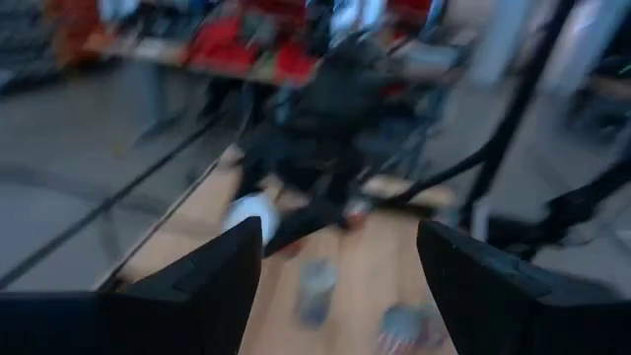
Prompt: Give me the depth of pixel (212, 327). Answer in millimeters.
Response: around 66 millimeters

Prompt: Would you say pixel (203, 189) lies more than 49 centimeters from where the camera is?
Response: yep

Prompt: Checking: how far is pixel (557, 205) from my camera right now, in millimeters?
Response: around 868 millimeters

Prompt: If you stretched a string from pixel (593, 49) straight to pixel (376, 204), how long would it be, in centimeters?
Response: around 534.1 centimeters

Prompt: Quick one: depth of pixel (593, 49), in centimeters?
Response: around 435.7 centimeters

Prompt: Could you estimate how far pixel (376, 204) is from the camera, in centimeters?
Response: around 91.6 centimeters

